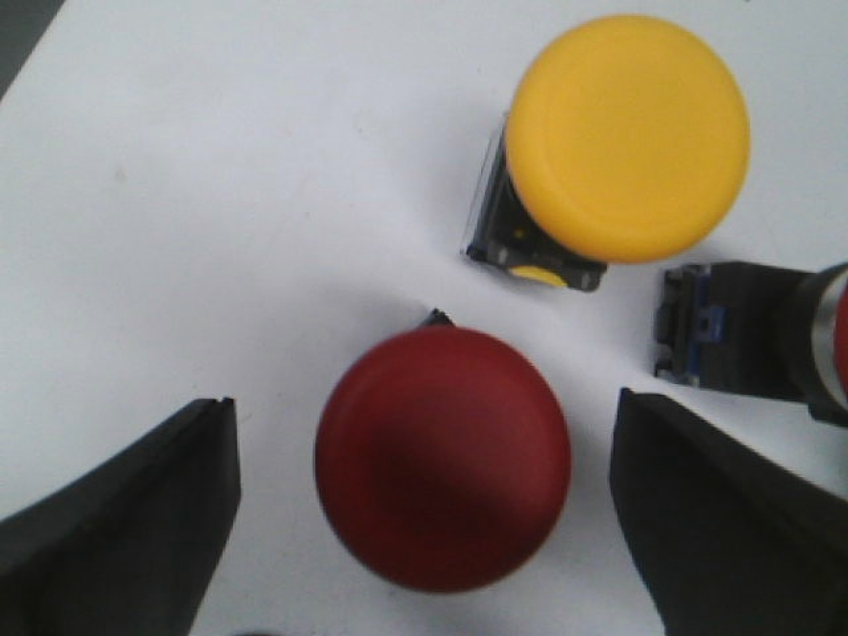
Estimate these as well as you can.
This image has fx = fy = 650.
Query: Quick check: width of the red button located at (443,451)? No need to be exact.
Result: 0.04 m
